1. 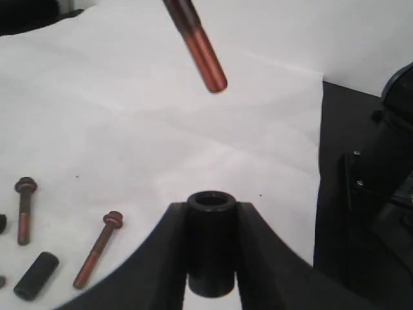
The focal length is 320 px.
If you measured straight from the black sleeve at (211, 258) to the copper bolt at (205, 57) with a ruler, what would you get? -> 6.7 centimeters.
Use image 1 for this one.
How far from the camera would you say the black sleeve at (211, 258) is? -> 10.6 centimeters.
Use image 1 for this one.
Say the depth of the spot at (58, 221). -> 30.7 centimeters.
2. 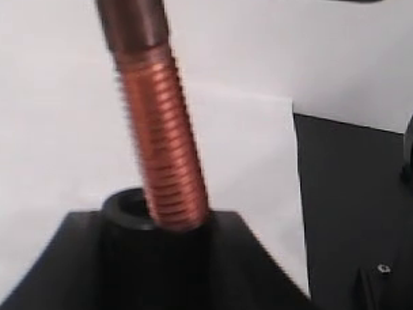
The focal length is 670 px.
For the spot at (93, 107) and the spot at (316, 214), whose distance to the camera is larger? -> The spot at (93, 107).
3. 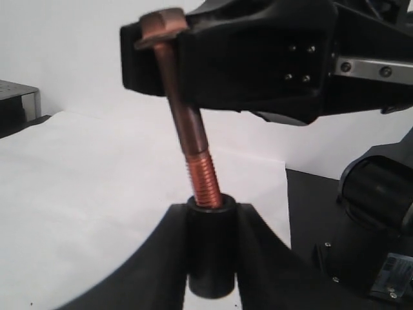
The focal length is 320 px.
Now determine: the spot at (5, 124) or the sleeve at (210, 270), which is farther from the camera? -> The spot at (5, 124).
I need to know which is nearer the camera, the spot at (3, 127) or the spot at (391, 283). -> The spot at (391, 283).
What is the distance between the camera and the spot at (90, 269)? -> 37.9 centimeters.
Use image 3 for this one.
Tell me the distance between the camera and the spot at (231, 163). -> 72.0 centimeters.
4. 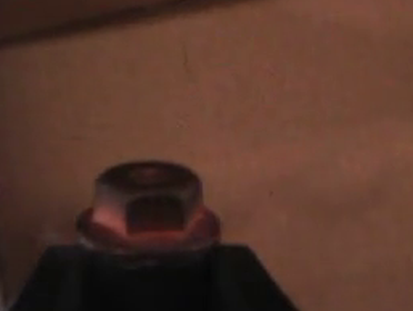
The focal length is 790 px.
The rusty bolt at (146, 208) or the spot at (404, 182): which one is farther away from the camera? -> The spot at (404, 182).
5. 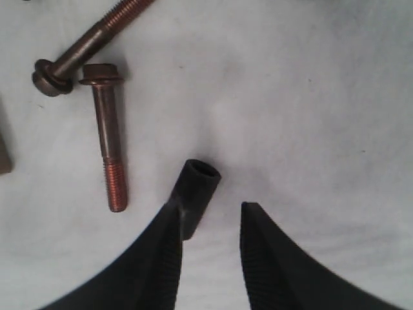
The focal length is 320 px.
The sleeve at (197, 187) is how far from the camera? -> 13.9 centimeters.
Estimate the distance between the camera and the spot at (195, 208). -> 14.2 centimeters.
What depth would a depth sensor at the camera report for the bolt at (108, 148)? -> 15.5 centimeters.
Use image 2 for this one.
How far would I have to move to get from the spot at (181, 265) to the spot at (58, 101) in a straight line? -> 58.7 centimeters.
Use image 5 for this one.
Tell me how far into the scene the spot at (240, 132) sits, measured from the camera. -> 14.3 centimeters.
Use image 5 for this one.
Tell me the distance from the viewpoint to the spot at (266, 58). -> 13.5 centimeters.
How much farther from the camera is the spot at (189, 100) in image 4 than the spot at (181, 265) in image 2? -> 8.8 centimeters.
